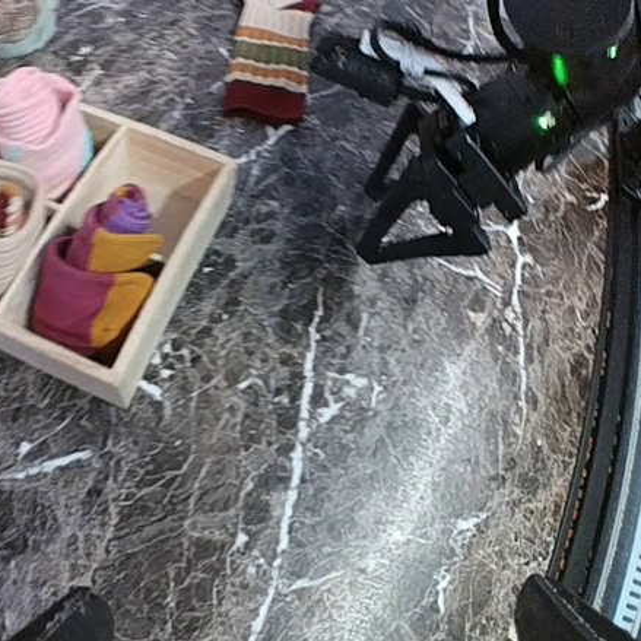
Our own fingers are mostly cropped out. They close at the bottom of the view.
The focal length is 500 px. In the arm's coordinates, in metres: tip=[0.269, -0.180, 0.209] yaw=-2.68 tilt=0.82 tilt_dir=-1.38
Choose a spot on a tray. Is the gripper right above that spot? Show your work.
Tray: pixel (189, 181)
Spot straight below the gripper: (225, 564)
Gap right in the picture ≈ -0.036 m
Gap up in the picture ≈ 0.241 m
Picture right, in the arm's axes = (cos(yaw), sin(yaw)) = (cos(-2.68), sin(-2.68)) = (-0.895, -0.445)
Picture up, in the arm's axes = (-sin(yaw), cos(yaw)) = (0.445, -0.895)
Move = gap right × picture right + gap up × picture up = -0.036 × (-0.895, -0.445) + 0.241 × (0.445, -0.895) = (0.139, -0.200) m
Target = tip + move = (0.269, -0.180) + (0.139, -0.200) = (0.408, -0.380) m
Distance to move = √(0.139² + (-0.200)²) = 0.244 m
Lined up (within 0.02 m)? 0.244 ≥ 0.02, so no
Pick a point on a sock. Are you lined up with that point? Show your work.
Sock: pixel (269, 79)
Spot straight below the gripper: (225, 564)
Gap right in the picture ≈ 0.018 m
Gap up in the picture ≈ 0.383 m
Picture right, in the arm's axes = (cos(yaw), sin(yaw)) = (cos(-2.68), sin(-2.68)) = (-0.895, -0.445)
Picture up, in the arm's axes = (-sin(yaw), cos(yaw)) = (0.445, -0.895)
Move = gap right × picture right + gap up × picture up = 0.018 × (-0.895, -0.445) + 0.383 × (0.445, -0.895) = (0.154, -0.351) m
Target = tip + move = (0.269, -0.180) + (0.154, -0.351) = (0.423, -0.531) m
Distance to move = √(0.154² + (-0.351)²) = 0.383 m
Lined up (within 0.02 m)? 0.383 ≥ 0.02, so no
